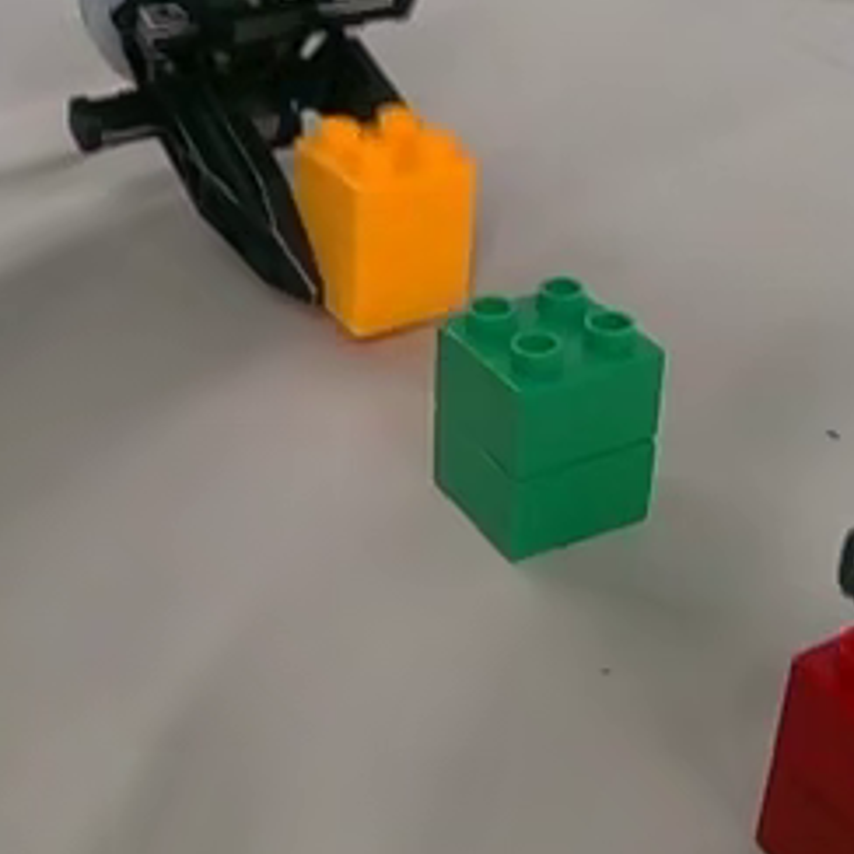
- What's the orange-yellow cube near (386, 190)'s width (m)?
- 0.040 m
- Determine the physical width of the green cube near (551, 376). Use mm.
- 43 mm
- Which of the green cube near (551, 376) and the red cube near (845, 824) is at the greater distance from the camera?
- The green cube
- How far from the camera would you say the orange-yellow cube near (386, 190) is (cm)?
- 31.2 cm
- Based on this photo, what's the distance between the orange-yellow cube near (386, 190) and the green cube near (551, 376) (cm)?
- 8.2 cm
